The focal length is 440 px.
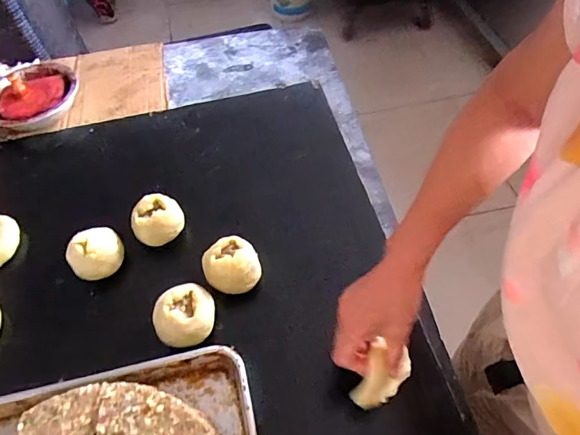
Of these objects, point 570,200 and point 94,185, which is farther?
point 94,185

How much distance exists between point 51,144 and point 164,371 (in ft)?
1.723

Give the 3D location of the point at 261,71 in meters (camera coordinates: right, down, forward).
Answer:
(-0.065, -0.321, 0.949)

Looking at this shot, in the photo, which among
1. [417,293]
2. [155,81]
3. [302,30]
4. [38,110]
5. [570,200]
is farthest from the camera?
[302,30]

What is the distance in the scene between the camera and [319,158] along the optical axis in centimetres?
80.5

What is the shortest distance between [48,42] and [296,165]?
27.99 inches

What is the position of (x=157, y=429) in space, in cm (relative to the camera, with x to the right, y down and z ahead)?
(-14.3, 22.5, 46.3)

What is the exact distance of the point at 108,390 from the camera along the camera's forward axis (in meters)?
0.485

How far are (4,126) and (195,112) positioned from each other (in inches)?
14.11

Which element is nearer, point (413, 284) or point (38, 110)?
point (413, 284)

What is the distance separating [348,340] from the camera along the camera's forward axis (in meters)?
0.453

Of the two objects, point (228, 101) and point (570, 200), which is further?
point (228, 101)

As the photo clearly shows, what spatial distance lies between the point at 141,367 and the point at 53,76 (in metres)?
0.670

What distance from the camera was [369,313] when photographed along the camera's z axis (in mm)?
454

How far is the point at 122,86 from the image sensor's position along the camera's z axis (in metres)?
0.922

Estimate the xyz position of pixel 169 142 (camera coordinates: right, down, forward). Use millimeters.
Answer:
(-225, -140, 795)

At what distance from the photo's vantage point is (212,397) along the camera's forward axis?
20.97 inches

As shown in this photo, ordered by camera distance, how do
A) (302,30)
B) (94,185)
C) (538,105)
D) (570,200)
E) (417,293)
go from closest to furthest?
(570,200)
(538,105)
(417,293)
(94,185)
(302,30)

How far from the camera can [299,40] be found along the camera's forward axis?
3.359ft

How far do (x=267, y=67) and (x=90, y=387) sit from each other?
28.67 inches

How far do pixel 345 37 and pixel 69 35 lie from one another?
1417mm

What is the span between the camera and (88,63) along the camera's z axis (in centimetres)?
97.1

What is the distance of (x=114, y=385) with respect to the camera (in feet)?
1.603
